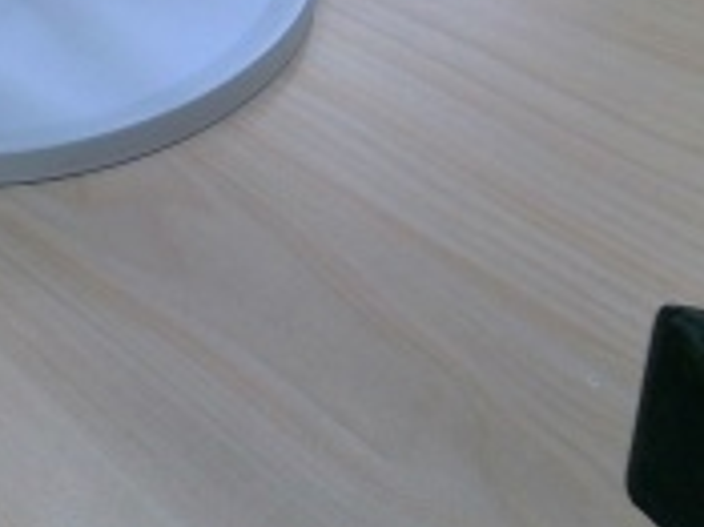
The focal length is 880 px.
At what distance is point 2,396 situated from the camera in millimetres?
196

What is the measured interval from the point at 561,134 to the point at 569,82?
0.03 m

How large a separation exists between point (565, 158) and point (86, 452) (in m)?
0.16

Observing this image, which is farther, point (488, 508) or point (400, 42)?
point (400, 42)

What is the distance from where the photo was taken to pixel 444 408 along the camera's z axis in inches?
8.17

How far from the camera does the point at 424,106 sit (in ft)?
0.91

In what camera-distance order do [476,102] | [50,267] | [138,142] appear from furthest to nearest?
1. [476,102]
2. [138,142]
3. [50,267]

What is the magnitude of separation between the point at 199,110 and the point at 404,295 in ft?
0.28

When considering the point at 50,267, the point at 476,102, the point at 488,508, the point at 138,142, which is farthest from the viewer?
the point at 476,102

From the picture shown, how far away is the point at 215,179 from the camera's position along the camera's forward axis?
0.25 meters

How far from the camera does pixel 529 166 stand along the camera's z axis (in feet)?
0.86

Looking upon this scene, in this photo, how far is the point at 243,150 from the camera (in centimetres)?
25.9

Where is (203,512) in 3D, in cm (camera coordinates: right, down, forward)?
(-3.2, 5.3, 18.4)

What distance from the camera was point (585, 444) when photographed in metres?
0.20

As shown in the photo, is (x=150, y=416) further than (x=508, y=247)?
No

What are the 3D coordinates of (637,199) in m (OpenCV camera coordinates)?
(0.074, -0.017, 0.258)

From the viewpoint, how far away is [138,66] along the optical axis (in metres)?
0.27

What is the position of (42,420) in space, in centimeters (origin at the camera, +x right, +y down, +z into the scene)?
(-7.1, 3.7, 19.3)

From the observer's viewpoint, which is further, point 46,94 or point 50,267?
point 46,94

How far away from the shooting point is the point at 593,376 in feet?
0.71

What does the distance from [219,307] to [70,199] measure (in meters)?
0.06

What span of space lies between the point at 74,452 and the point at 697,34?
237mm

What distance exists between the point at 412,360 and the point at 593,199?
7.6 centimetres
